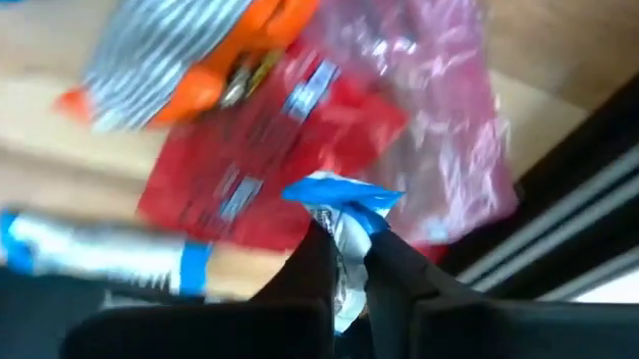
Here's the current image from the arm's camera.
How far off is pixel (x=120, y=299) from whoever took this picture (centimeters)? Use a full sentence. -> From where the picture was taken, pixel (x=120, y=299) is about 19.2 centimeters away.
How far away from the viewer does the blue candy at (x=342, y=199) sit (centimeters)? Use a full sentence. -> The blue candy at (x=342, y=199) has a depth from the camera of 9.8 centimeters.
How far is pixel (x=325, y=216) from where the picture was taken (centimeters)? Use a full sentence. -> Along the camera's viewing axis, pixel (x=325, y=216) is 9.6 centimeters out.
How far would I have to move to get from pixel (x=392, y=46) to the blue candy at (x=342, y=199) in a straight line (centimeters)? Use a full sentence. -> Between pixel (x=392, y=46) and the blue candy at (x=342, y=199), the distance is 4.7 centimeters.
